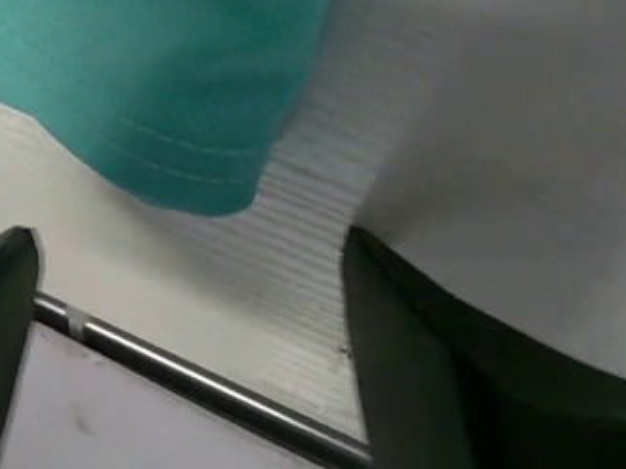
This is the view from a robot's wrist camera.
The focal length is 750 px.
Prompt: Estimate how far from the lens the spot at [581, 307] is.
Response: approximately 14.2 cm

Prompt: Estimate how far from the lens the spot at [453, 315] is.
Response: approximately 10.2 cm

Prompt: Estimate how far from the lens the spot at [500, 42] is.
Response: approximately 10.4 cm

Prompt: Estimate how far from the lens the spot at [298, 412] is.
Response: approximately 21.8 cm

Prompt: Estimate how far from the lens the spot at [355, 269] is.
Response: approximately 13.9 cm

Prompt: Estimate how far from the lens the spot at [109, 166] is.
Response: approximately 13.6 cm

